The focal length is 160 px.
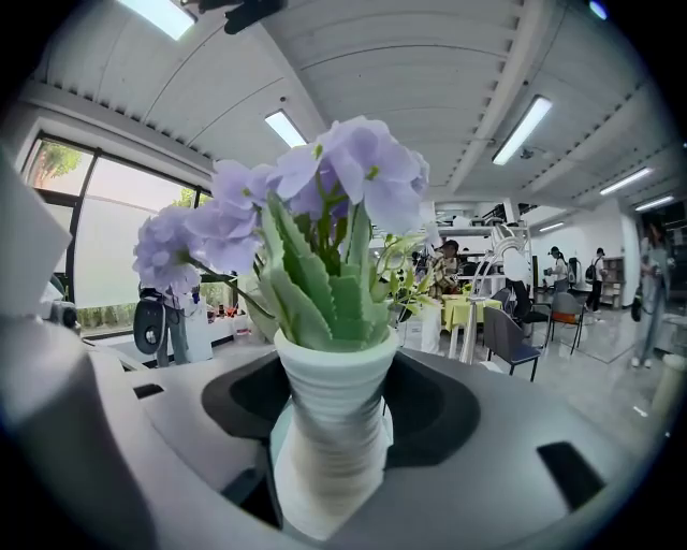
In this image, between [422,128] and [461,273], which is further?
[461,273]

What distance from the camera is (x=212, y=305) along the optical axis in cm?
235.8

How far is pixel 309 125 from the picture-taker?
151.5cm

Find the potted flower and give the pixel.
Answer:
(334,407)

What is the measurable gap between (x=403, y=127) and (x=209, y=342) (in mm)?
3645

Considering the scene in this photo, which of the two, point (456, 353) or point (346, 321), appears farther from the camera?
point (456, 353)

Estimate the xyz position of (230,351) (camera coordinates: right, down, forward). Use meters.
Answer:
(-1.612, 1.166, 1.939)

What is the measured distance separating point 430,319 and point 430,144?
2339mm

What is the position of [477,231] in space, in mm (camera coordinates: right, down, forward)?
(2350, -691, 2300)

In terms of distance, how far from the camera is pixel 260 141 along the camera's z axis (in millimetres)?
1666

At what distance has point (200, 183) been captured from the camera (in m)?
1.861

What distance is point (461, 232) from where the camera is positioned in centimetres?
241.6

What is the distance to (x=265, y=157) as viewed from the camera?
2.005 meters

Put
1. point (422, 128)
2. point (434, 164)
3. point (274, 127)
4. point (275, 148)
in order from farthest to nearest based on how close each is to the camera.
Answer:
point (434, 164) > point (275, 148) > point (422, 128) > point (274, 127)

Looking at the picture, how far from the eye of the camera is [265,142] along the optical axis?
170.2cm

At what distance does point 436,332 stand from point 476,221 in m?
2.214

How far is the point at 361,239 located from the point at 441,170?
3.318 meters

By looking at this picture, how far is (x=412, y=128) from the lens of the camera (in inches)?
59.39
